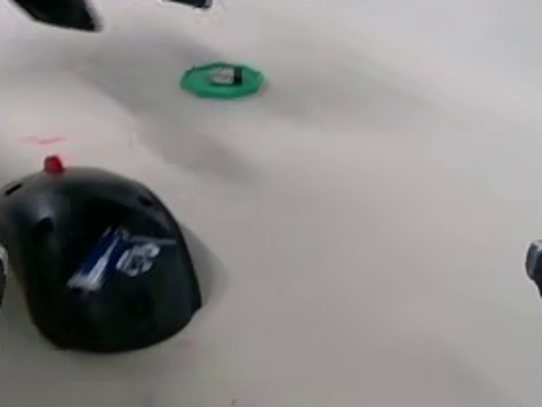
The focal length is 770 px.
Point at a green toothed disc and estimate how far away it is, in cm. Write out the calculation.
Position in the image: (223, 78)
Edges: (182, 80), (264, 80)
Span in pixels = 264 - 182 = 82 px
Physical span ≈ 4.7 cm
Depth = focal length * physical span / span in pixels = 770 * 4.7 / 82 = 44.1 cm
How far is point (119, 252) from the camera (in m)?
0.255
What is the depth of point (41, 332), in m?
0.254
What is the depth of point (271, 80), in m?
0.461
